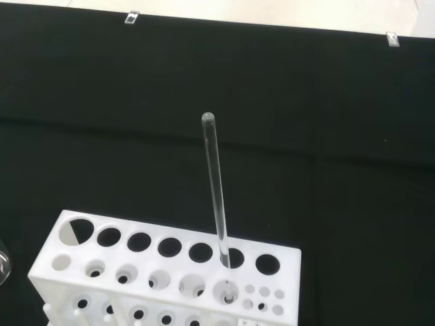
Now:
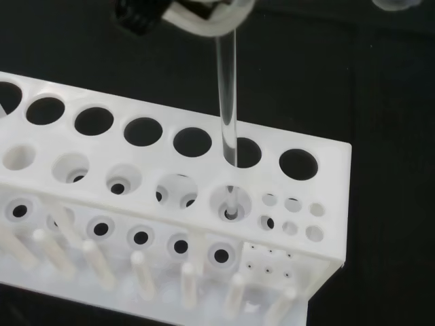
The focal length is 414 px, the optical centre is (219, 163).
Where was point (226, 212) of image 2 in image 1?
[225, 298]
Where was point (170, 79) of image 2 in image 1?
[183, 200]
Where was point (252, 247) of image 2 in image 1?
[244, 323]
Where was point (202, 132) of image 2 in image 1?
[207, 245]
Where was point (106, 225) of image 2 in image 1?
[142, 311]
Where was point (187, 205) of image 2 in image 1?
[198, 295]
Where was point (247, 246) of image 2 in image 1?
[240, 323]
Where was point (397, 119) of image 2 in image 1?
[347, 222]
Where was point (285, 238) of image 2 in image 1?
[259, 314]
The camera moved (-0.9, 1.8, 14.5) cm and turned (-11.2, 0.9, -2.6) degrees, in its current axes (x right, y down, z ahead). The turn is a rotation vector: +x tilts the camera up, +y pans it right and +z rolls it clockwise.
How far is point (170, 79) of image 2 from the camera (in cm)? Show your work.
Same point in image 1: (183, 200)
Lens distortion: small
Without the rotation = (183, 200) rotated by (11.2, -0.9, 2.6) degrees = (177, 117)
Disparity in y = 117 − 79 = 38 px
Pixels from centre = 117 − 163 = -46 px
Depth = (focal length × move down − pixels from centre × move ahead) ÷ disparity = (414 × 1.8 − (-46) × 14.5) ÷ 38 = (745.2 − (-667)) ÷ 38 = 1412.2 ÷ 38 = 37.2 cm
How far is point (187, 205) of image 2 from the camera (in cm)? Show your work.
Same point in image 1: (198, 295)
Lens distortion: small
Without the rotation = (198, 295) rotated by (11.2, -0.9, 2.6) degrees = (189, 209)
Disparity in y = 209 − 205 = 4 px, too small to triangulate
Estimated depth ≈ 30.5 cm
